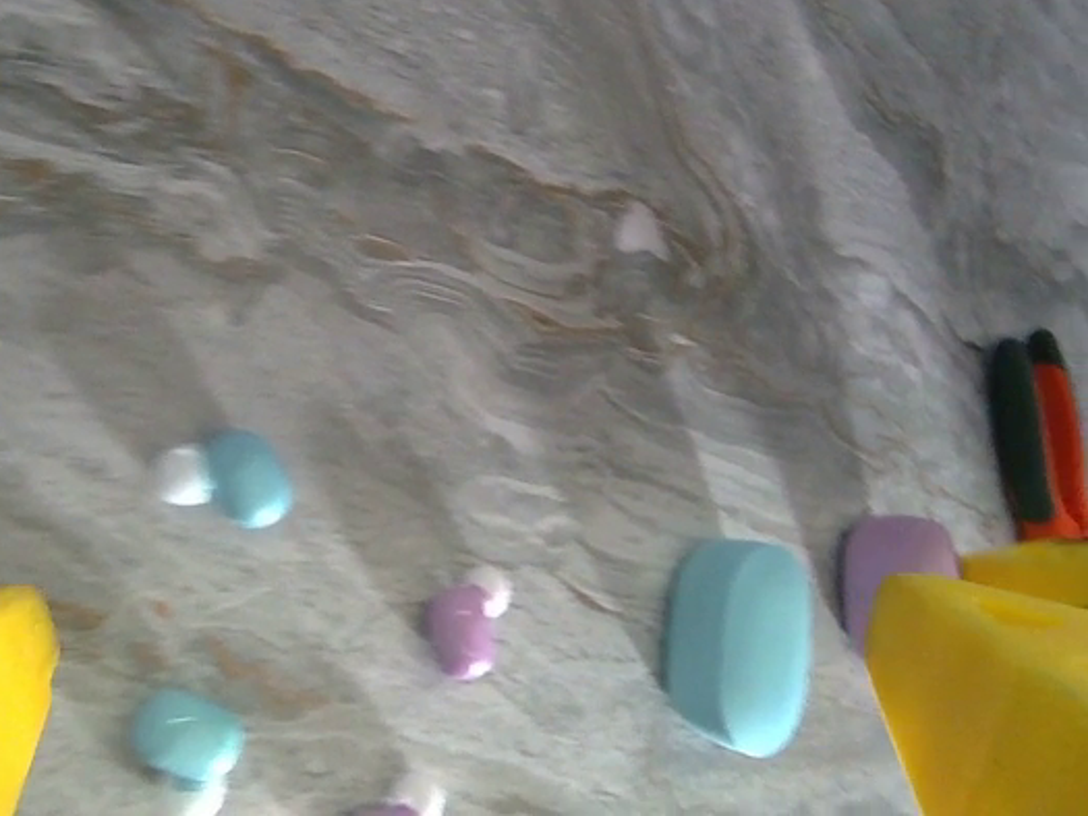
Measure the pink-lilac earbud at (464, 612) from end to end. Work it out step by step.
True size ≈ 2.7 cm
Edge pixels: (449, 676), (476, 568)
Size in the image = √((476 − 449)² + (676 − 568)²) = 111 px
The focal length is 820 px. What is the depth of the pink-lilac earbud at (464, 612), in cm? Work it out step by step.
Distance from the camera = focal length × true size ÷ size in the image = 820 × 2.7 ÷ 111 = 19.9 cm
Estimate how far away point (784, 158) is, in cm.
30.3
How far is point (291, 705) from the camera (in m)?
0.182
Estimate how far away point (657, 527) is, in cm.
24.9
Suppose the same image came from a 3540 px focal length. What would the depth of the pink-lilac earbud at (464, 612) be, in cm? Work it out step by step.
Distance from the camera = focal length × true size ÷ size in the image = 3540 × 2.7 ÷ 111 = 86.1 cm
